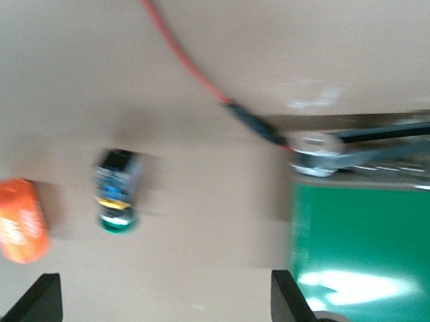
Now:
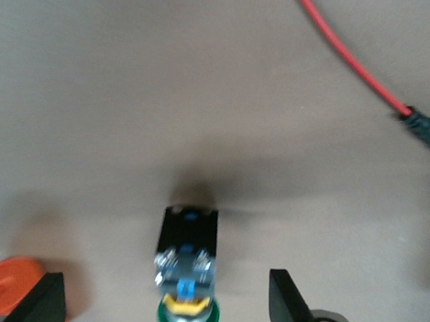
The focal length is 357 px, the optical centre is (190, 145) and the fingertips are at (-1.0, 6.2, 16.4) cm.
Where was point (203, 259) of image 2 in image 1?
[123, 176]
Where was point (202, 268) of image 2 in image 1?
[122, 181]
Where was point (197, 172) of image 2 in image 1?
[124, 127]
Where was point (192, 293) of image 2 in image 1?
[117, 196]
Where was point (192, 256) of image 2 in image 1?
[116, 172]
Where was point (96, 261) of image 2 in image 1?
[67, 184]
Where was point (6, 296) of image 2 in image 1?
[10, 197]
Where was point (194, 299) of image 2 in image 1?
[118, 201]
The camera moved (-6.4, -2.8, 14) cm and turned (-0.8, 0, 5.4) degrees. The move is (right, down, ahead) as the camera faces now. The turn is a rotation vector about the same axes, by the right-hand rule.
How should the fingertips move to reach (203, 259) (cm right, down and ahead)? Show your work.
In image 1: (123, 176)
Lens distortion: small
Without the rotation = (123, 176) rotated by (0.8, 0, -5.4) degrees = (126, 177)
Parallax in y = 177 - 259 = -82 px
Pixels from centre = 177 - 145 = 32 px
Depth = (focal length * move down - pixels from centre * move ahead) / parallax = (357 * (-2.8) - 32 * 14) / (-82) = (-999.6 - 448) / (-82) = -1447.6 / (-82) = 17.7 cm
Right of the camera = (x - centre x) * depth / focal length = (203 - 190) * 17.7 / 357 = 0.6 cm
Down from the camera = (y - centre y) * depth / focal length = (259 - 145) * 17.7 / 357 = 5.7 cm
Offset = (right, down, depth) - fingertips = (0.6, 5.7, 17.7) - (-1.0, 6.2, 16.4) = (1.6, -0.5, 1.3) cm
Would the fingertips close on that exact spot? maybe
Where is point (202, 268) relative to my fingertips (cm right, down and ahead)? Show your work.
In image 1: (122, 181)
Lens distortion: small
Without the rotation = (122, 181) rotated by (0.8, 0, -5.4) degrees = (126, 182)
Parallax in y = 182 - 268 = -86 px
Pixels from centre = 182 - 145 = 37 px
Depth = (focal length * move down - pixels from centre * move ahead) / parallax = (357 * (-2.8) - 37 * 14) / (-86) = (-999.6 - 518) / (-86) = -1517.6 / (-86) = 17.6 cm
Right of the camera = (x - centre x) * depth / focal length = (202 - 190) * 17.6 / 357 = 0.6 cm
Down from the camera = (y - centre y) * depth / focal length = (268 - 145) * 17.6 / 357 = 6.1 cm
Offset = (right, down, depth) - fingertips = (0.6, 6.1, 17.6) - (-1.0, 6.2, 16.4) = (1.6, -0.1, 1.2) cm
Would the fingertips close on that exact spot? maybe
